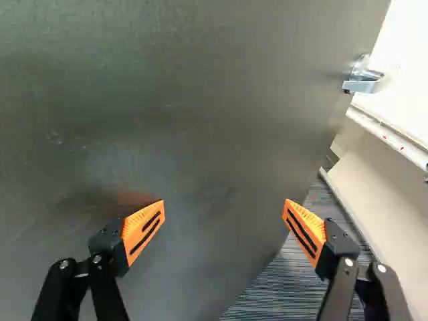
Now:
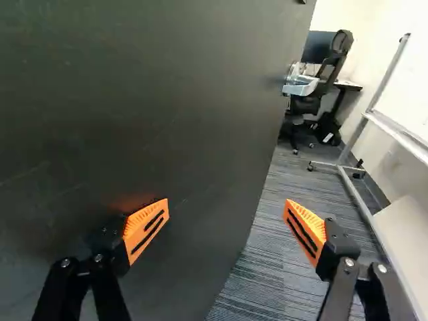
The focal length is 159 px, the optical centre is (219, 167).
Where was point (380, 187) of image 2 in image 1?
[332, 149]
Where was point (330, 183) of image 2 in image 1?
hidden
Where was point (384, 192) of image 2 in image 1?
[335, 153]
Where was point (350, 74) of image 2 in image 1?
hidden
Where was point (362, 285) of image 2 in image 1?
on the gripper
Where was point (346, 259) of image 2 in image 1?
on the gripper
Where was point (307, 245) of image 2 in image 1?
on the gripper
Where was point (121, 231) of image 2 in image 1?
on the gripper
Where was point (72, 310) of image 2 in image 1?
on the gripper
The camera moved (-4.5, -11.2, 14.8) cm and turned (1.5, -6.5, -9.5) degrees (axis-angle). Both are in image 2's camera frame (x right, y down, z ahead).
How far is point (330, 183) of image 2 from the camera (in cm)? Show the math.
Same point in image 1: hidden, so can't triangulate
Depth ~ 160.0 cm
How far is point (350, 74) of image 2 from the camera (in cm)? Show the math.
Same point in image 1: hidden, so can't triangulate
Depth ~ 231.1 cm
